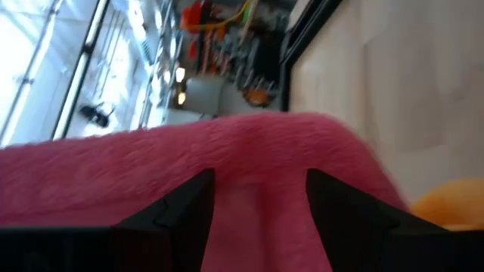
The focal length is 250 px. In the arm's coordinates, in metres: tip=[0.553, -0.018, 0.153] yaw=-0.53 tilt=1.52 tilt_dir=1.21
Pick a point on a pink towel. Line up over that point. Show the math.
Pink towel: pixel (249, 151)
Where the gripper would land: (266, 180)
Offset right in the image ≈ 0.013 m (as if seen from straight overhead; perspective puts the point's pixel left of the landing spot)
Offset up in the image ≈ 0.000 m
Image right, in the arm's axes = (cos(yaw), sin(yaw)) = (cos(-0.53), sin(-0.53)) = (0.863, -0.506)
Image up, in the arm's axes = (-sin(yaw), cos(yaw)) = (0.506, 0.863)
Move = offset right · image right + offset up · image up = 0.013 · (0.863, -0.506) + 0.000 · (0.506, 0.863) = (0.011, -0.007) m
Goal = tip + move = (0.553, -0.018) + (0.011, -0.007) = (0.564, -0.025) m
Length of the move = √(0.011² + (-0.007)²) = 0.013 m
Lined up to begin with (within 0.02 m)? 0.013 < 0.02, so yes
